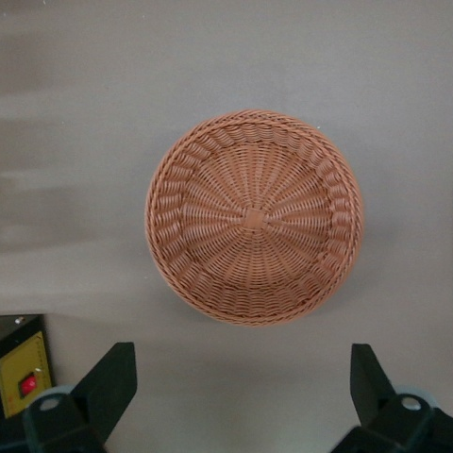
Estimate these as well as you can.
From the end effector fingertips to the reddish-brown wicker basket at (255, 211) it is 37.4 centimetres.
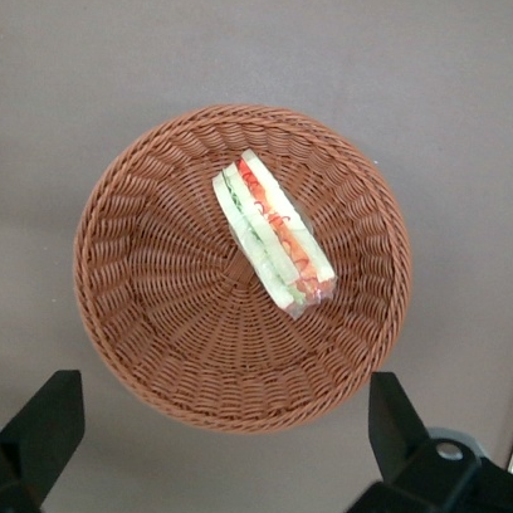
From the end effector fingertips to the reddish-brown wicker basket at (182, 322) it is 32.1 centimetres.
